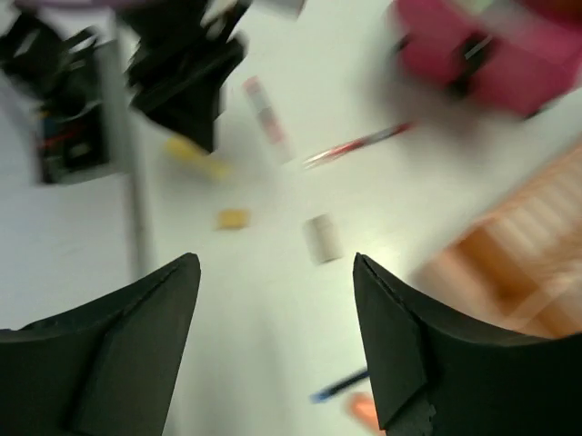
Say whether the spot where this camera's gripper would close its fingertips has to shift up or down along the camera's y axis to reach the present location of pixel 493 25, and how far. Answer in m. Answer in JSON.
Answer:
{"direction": "up", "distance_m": 0.190}

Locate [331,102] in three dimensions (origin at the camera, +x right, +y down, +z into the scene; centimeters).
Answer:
(5.5, -16.6, 48.6)

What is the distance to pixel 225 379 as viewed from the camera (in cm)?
39.2

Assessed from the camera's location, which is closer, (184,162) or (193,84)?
(193,84)

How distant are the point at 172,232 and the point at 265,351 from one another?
18.6 cm

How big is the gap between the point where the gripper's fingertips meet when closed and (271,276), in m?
0.28

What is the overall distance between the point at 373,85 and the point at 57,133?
1.477 feet

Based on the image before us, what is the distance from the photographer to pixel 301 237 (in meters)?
0.43

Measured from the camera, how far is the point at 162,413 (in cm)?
11.0

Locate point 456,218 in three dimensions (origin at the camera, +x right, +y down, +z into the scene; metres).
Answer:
(0.196, -0.006, 0.421)

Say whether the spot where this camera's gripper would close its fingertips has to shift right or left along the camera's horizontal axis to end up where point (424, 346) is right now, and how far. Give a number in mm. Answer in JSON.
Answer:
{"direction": "right", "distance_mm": 34}

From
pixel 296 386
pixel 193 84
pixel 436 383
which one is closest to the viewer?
pixel 436 383

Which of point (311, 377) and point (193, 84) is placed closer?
point (193, 84)

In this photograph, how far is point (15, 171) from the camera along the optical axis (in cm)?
49.9

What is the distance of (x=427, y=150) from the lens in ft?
1.48

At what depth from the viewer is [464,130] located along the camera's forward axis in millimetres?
455

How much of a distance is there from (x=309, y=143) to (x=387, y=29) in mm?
216

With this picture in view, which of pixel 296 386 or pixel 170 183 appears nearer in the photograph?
pixel 296 386

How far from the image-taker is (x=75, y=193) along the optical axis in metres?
0.48

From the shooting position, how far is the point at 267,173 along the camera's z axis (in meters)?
0.46

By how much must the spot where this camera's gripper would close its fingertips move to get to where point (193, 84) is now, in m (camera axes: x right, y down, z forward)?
(-0.069, -0.124, 0.123)

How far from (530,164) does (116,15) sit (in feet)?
1.51

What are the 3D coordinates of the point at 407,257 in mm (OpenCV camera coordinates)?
(135, 40, 413)

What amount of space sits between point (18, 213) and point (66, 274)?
0.12 m

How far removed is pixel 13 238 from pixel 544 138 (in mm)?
697

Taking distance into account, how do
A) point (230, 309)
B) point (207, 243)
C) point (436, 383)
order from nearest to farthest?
point (436, 383)
point (230, 309)
point (207, 243)

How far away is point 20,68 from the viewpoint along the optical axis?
392mm
